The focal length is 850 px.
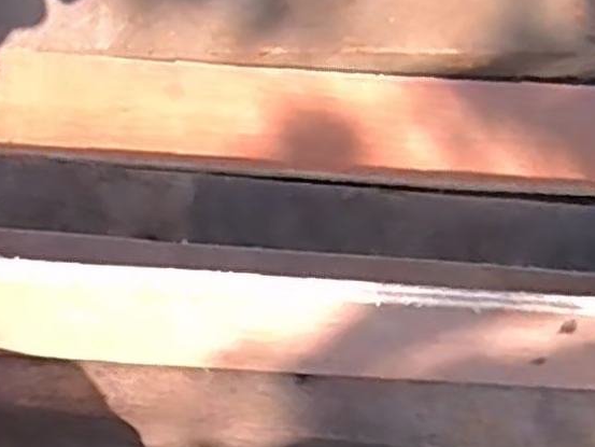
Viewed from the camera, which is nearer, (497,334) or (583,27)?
(497,334)

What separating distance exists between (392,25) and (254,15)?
0.125 metres

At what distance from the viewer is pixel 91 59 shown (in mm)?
784

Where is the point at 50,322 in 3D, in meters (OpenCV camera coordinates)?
(-0.145, 0.058, 0.500)

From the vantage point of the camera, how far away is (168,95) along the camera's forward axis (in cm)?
76.9

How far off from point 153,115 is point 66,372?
0.289 metres

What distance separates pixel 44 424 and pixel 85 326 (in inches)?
3.52

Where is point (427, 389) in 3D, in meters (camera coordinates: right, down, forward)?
(0.083, 0.106, 0.538)

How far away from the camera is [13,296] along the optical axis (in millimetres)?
471

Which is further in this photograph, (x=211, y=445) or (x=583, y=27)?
(x=583, y=27)

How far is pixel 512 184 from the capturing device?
2.377 ft

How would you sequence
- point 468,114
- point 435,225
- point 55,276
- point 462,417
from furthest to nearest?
point 468,114
point 435,225
point 462,417
point 55,276

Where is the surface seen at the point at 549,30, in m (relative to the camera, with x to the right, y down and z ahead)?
(0.223, -0.171, 0.748)

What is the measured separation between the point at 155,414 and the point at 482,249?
1.010 feet

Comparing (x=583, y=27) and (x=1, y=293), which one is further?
(x=583, y=27)

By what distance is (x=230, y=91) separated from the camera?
30.25 inches

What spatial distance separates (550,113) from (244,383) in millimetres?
415

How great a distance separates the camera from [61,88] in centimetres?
76.2

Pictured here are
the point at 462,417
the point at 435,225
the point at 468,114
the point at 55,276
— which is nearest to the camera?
the point at 55,276

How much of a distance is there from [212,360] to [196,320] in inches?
2.21

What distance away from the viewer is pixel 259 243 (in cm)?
69.2

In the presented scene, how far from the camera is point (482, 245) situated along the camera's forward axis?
0.697 m

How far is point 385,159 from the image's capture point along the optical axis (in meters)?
0.740
